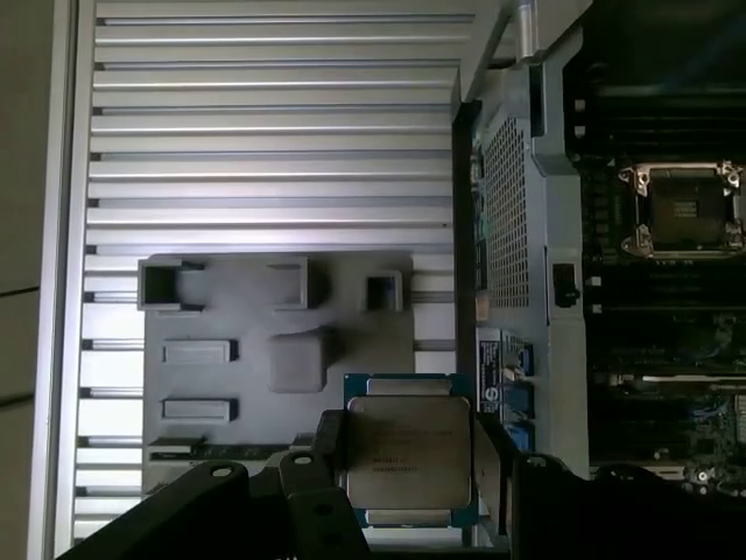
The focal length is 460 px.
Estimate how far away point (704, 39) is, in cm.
29.2
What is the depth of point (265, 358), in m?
0.371
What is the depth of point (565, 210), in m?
0.208
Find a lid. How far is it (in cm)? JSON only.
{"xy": [407, 449], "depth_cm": 15.9}
